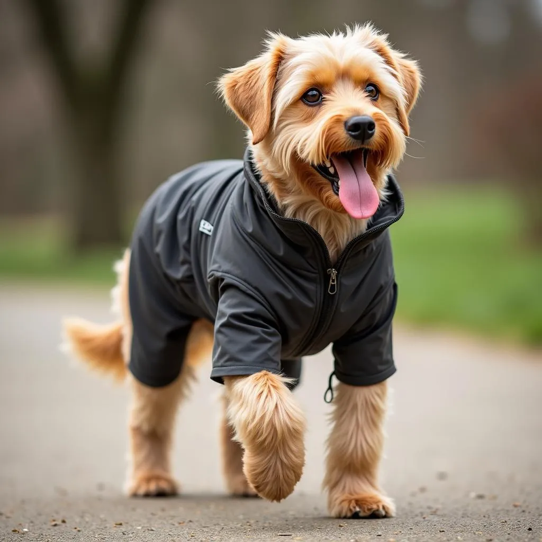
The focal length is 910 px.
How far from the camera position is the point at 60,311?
12.5 meters

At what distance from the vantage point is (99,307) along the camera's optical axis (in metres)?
12.7

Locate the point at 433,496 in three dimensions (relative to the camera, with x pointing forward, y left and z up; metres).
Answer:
(4.93, -0.88, -1.22)

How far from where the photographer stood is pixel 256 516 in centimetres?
432

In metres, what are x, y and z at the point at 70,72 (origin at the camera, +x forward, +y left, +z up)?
(18.69, 4.12, 4.07)

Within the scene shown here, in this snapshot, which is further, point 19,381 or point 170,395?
point 19,381

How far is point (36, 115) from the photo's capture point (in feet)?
111

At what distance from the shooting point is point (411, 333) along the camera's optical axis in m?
10.4

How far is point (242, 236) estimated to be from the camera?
4129 mm

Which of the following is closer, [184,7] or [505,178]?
[505,178]

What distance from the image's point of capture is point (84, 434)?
22.7ft

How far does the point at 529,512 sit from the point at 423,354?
5.31 metres

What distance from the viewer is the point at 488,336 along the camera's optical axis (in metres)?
9.86

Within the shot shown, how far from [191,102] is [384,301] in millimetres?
29102

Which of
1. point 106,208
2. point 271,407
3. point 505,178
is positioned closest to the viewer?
point 271,407

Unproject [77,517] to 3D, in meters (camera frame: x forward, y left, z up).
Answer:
(4.26, 0.91, -1.15)

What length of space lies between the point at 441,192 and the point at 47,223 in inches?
532

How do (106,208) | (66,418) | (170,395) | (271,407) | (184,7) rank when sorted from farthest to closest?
(184,7) > (106,208) > (66,418) > (170,395) > (271,407)

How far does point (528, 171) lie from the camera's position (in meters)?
14.7

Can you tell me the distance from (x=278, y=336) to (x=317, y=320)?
0.21m

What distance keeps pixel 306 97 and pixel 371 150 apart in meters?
0.39

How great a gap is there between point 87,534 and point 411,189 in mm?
29137

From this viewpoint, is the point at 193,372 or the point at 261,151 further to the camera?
the point at 193,372
